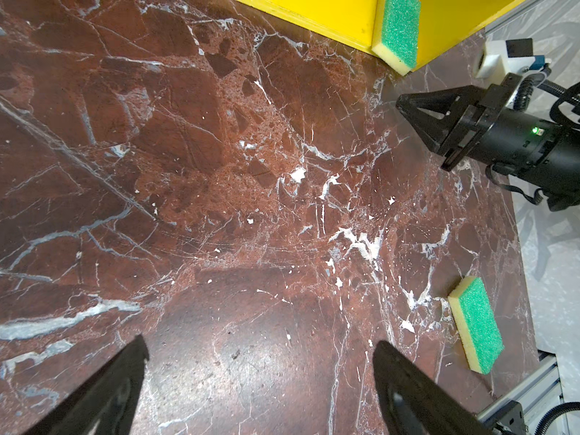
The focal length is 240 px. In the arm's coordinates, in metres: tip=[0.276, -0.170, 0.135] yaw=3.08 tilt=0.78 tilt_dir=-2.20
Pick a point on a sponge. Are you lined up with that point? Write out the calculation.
Sponge: pixel (473, 314)
Spot straight below the gripper: (187, 304)
Gap right in the image ≈ 0.414 m
Gap up in the image ≈ -0.042 m
Image right, in the arm's axes = (cos(yaw), sin(yaw)) = (cos(3.08), sin(3.08)) = (-0.998, 0.062)
Image up, in the arm's axes = (-sin(yaw), cos(yaw)) = (-0.062, -0.998)
Move = gap right × image right + gap up × image up = 0.414 × (-0.998, 0.062) + (-0.042) × (-0.062, -0.998) = (-0.411, 0.068) m
Goal = tip + move = (0.276, -0.170) + (-0.411, 0.068) = (-0.135, -0.102) m
Distance to move = √((-0.411)² + 0.068²) = 0.417 m
Lined up (within 0.02 m)? 0.417 ≥ 0.02, so no
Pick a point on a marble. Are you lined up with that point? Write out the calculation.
Marble: pixel (178, 178)
Spot straight below the gripper: (187, 304)
Gap right in the image ≈ -0.013 m
Gap up in the image ≈ 0.099 m
Image right, in the arm's axes = (cos(yaw), sin(yaw)) = (cos(3.08), sin(3.08)) = (-0.998, 0.062)
Image up, in the arm's axes = (-sin(yaw), cos(yaw)) = (-0.062, -0.998)
Move = gap right × image right + gap up × image up = -0.013 × (-0.998, 0.062) + 0.099 × (-0.062, -0.998) = (0.007, -0.100) m
Goal = tip + move = (0.276, -0.170) + (0.007, -0.100) = (0.283, -0.270) m
Distance to move = √(0.007² + (-0.100)²) = 0.100 m
Lined up (within 0.02 m)? 0.100 ≥ 0.02, so no
